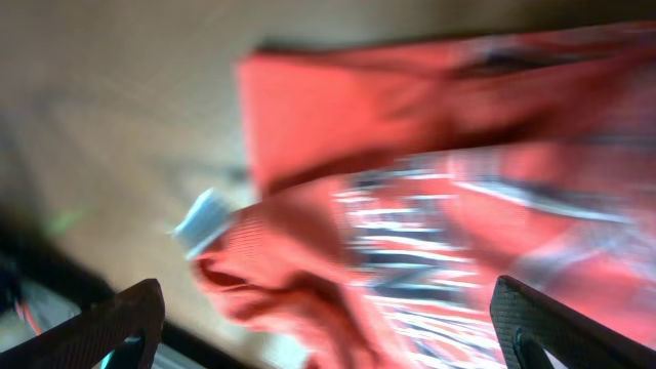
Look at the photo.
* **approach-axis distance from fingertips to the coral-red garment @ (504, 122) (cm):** 6.4
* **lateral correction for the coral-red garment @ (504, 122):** right
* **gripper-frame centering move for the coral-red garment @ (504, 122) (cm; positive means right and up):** (7.4, 3.7)
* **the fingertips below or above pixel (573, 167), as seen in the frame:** below
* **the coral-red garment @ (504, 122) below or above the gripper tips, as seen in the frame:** above
